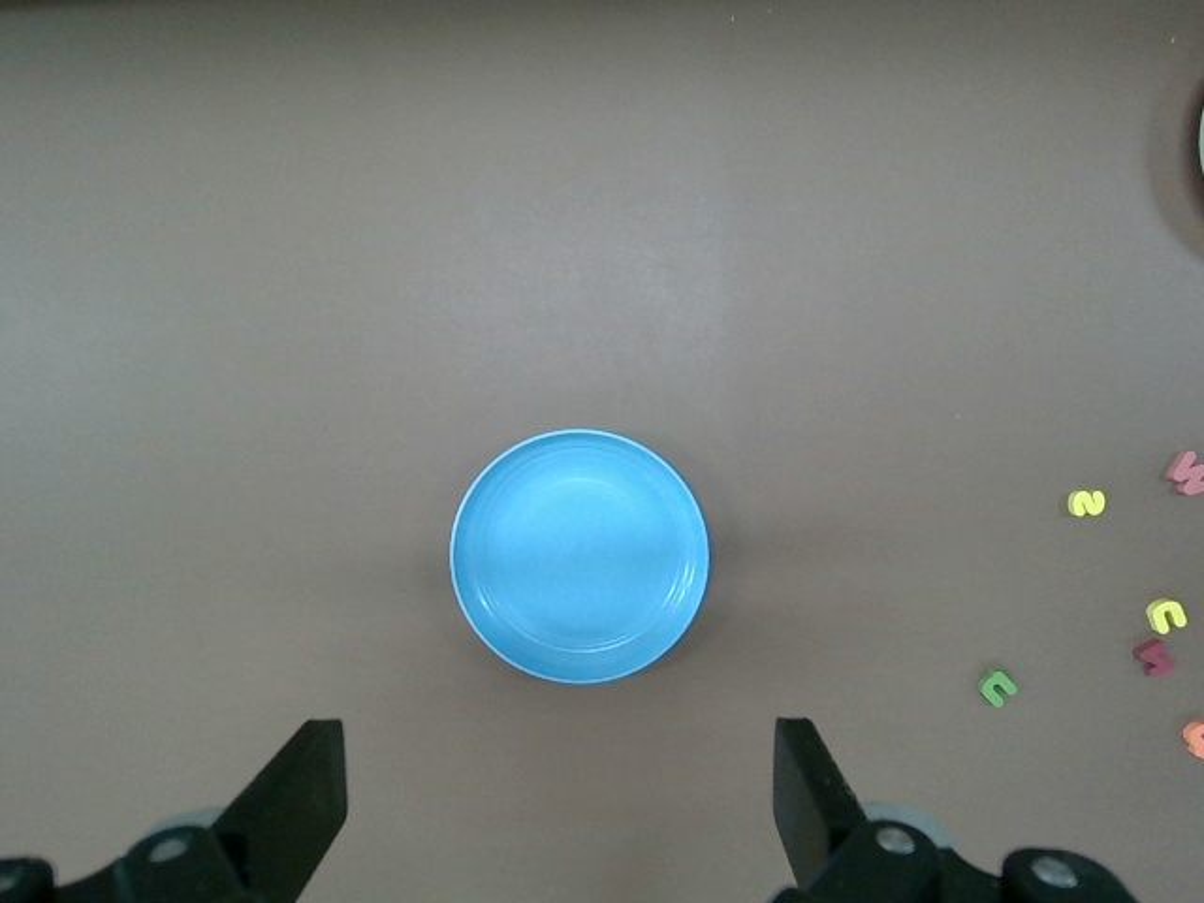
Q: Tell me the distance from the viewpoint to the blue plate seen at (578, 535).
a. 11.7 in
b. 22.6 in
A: b
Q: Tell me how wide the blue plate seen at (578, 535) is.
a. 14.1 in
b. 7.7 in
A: b
